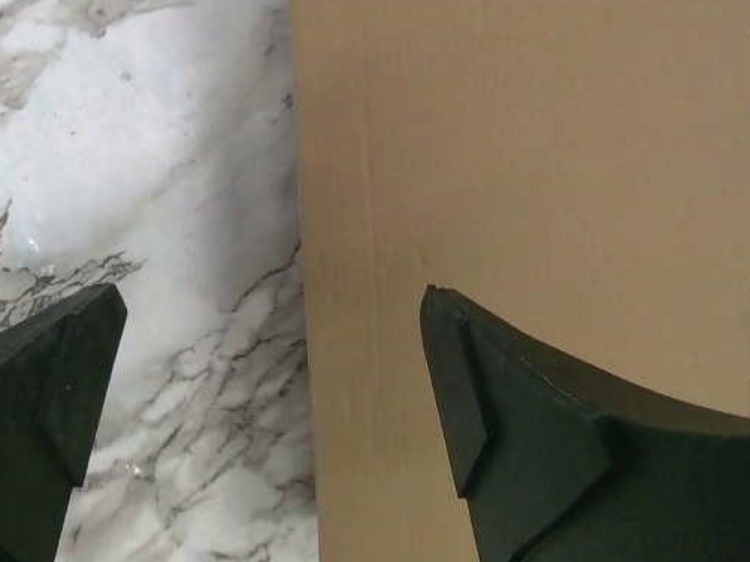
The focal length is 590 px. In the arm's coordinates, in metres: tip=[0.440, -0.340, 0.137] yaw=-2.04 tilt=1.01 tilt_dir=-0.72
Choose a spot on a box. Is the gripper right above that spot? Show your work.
Box: pixel (528, 63)
Spot straight below the gripper: (183, 291)
Offset right in the image ≈ 0.086 m
Offset up in the image ≈ 0.074 m
Image right, in the arm's axes = (cos(yaw), sin(yaw)) = (cos(-2.04), sin(-2.04)) = (-0.452, -0.892)
Image up, in the arm's axes = (-sin(yaw), cos(yaw)) = (0.892, -0.452)
Move = offset right × image right + offset up × image up = 0.086 × (-0.452, -0.892) + 0.074 × (0.892, -0.452) = (0.027, -0.110) m
Target = tip + move = (0.440, -0.340) + (0.027, -0.110) = (0.467, -0.450) m
Distance to move = √(0.027² + (-0.110)²) = 0.113 m
Lined up (within 0.02 m)? 0.113 ≥ 0.02, so no
